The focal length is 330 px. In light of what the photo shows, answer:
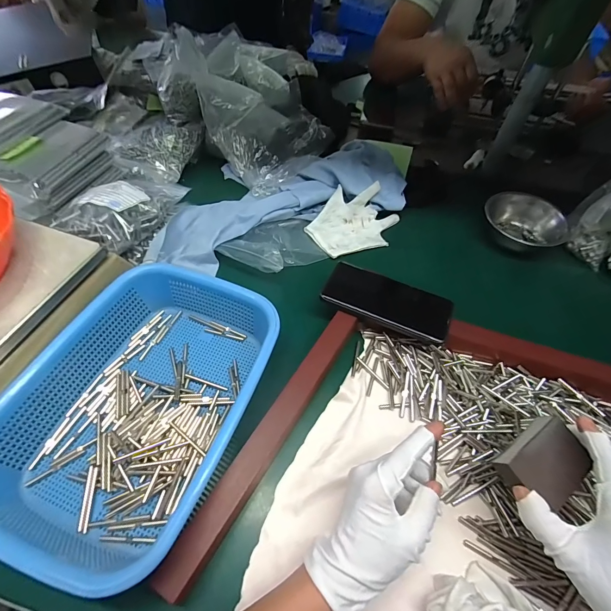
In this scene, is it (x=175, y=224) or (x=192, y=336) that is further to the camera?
(x=175, y=224)

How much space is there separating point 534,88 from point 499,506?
57.6 centimetres

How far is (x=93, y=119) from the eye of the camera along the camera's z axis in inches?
26.11

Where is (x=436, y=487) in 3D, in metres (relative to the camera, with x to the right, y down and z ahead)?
(0.109, 0.151, 0.276)

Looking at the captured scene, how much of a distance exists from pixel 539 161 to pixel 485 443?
592 millimetres

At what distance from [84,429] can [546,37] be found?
75.3cm

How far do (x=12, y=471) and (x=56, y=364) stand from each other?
10.3cm

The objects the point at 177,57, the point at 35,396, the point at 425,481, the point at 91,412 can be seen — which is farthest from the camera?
the point at 177,57

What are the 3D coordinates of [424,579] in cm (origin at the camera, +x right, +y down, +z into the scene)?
(10.6, 24.2, 29.4)

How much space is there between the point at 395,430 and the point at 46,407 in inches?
14.55

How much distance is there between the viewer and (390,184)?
56.5 centimetres

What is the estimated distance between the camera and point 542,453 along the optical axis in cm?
27.9

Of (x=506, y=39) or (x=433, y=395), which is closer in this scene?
(x=433, y=395)

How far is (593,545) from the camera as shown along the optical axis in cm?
23.1

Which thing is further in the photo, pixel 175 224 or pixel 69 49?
pixel 69 49

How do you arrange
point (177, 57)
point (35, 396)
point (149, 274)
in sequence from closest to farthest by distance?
1. point (35, 396)
2. point (149, 274)
3. point (177, 57)

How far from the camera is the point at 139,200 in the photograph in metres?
0.472

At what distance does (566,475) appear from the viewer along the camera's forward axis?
27.5 centimetres

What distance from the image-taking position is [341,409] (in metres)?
0.381

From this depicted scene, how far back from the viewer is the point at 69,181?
0.494 meters

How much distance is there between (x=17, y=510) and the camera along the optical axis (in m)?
0.298

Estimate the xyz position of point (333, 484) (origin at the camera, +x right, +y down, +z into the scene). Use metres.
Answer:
(0.027, 0.178, 0.330)

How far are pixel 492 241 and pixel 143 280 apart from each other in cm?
53.5
